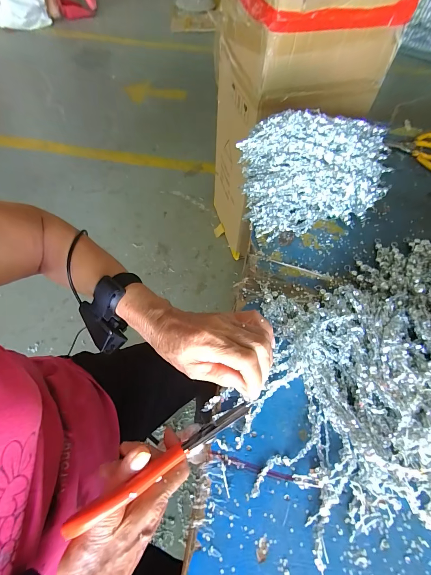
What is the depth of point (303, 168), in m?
0.352
